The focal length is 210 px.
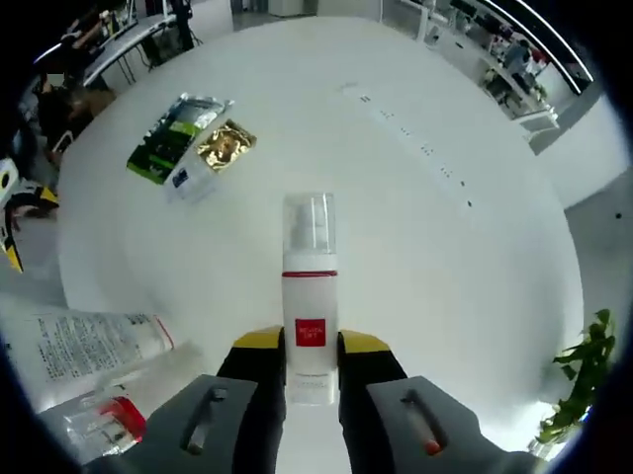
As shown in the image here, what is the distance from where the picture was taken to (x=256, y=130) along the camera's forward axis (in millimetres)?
236

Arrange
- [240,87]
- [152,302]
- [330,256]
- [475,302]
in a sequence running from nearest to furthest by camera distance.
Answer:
1. [330,256]
2. [152,302]
3. [475,302]
4. [240,87]

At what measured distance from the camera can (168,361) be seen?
155mm

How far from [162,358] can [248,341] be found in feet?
0.559

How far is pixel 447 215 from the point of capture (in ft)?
0.760

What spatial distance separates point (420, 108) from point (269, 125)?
27.1 centimetres

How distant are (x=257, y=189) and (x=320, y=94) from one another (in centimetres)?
19.0

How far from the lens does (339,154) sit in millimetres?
237

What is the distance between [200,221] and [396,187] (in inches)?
8.88

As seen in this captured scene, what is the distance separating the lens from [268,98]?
0.840ft

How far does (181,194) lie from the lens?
0.672 feet

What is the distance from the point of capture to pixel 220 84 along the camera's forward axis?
0.861ft

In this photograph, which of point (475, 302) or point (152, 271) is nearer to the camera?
point (152, 271)

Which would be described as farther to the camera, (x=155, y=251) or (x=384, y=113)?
(x=384, y=113)

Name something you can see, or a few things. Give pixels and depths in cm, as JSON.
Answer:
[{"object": "bottle", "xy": [310, 296], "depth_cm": 10.0}, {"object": "sachets", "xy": [169, 139], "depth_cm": 22.2}]

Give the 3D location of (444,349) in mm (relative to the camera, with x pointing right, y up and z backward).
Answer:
(155, -133, -186)

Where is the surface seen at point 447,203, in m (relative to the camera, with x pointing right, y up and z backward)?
(0.179, 0.045, -0.237)

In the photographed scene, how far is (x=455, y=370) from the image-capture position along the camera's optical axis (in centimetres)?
17.8
